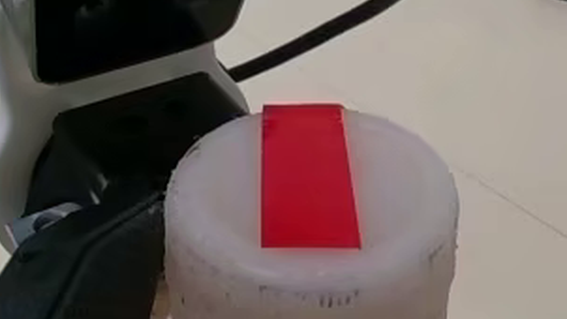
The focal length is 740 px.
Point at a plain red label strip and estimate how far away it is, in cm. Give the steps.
Pixel: (310, 212)
Edges: (261, 176), (350, 176)
Span in pixels = 350 − 261 = 89 px
Physical span ≈ 1.3 cm
Depth = focal length × physical span / span in pixels = 740 × 1.3 / 89 = 10.8 cm
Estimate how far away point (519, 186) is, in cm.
42.2
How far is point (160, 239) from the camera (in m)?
0.096
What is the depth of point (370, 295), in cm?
9.2
